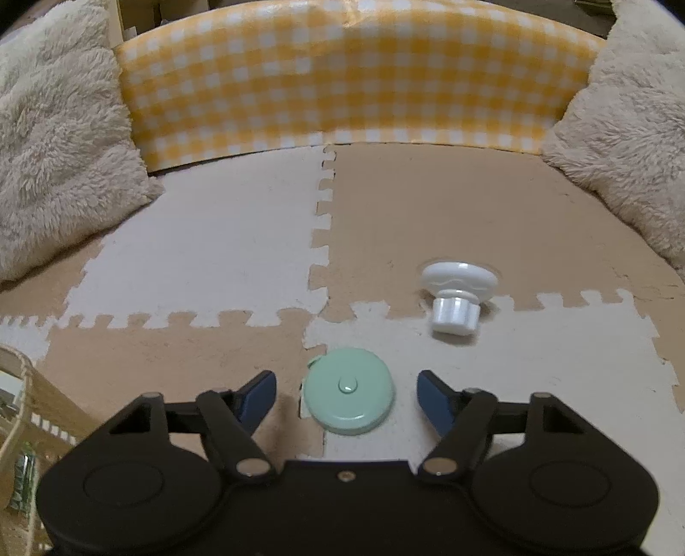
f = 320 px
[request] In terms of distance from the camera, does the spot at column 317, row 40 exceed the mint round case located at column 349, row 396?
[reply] Yes.
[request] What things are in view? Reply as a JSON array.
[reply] ["round mint-green object", "white knob-like object", "fluffy cushions", "yellow checked material", "interlocking foam mats", "cream basket", "black gripper"]
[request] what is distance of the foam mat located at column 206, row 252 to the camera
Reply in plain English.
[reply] The foam mat located at column 206, row 252 lies at roughly 10.8 in from the camera.
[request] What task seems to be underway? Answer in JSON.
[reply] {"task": "reaching for the round mint-green object", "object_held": null}
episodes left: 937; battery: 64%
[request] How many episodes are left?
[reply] 937 episodes
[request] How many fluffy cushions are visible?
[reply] Two
